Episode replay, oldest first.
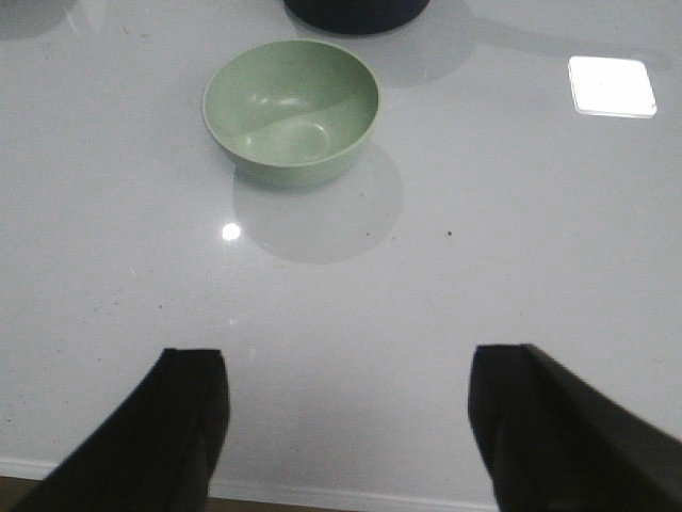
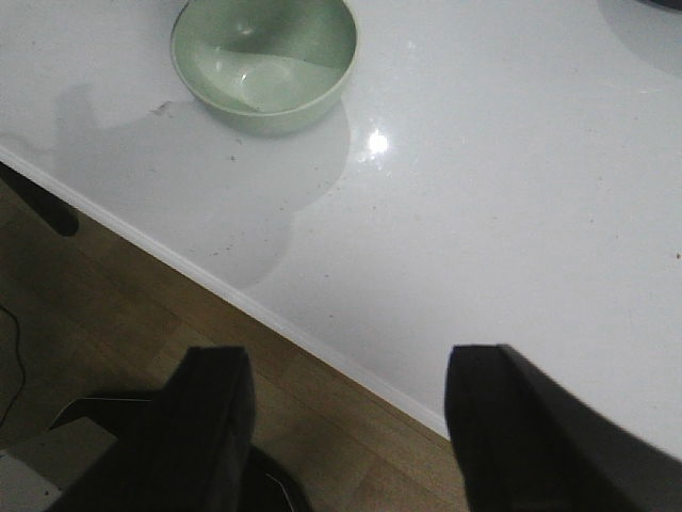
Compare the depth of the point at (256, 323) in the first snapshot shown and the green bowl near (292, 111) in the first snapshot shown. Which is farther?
green bowl near (292, 111) in the first snapshot shown
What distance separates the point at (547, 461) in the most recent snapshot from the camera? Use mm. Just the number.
81
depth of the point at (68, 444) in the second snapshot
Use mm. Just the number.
788
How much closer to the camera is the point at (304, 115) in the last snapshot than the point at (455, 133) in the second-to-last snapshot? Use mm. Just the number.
96
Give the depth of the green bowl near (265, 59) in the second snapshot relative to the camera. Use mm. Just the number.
441
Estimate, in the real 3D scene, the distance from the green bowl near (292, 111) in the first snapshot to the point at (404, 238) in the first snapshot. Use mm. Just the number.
162
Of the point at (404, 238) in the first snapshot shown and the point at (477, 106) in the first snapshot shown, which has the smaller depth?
point at (404, 238) in the first snapshot shown
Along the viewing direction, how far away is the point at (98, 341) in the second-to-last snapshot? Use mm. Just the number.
356
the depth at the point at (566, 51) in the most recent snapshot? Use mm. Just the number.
451
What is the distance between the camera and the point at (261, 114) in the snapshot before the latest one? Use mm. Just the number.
463
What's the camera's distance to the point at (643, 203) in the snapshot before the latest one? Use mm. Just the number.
419
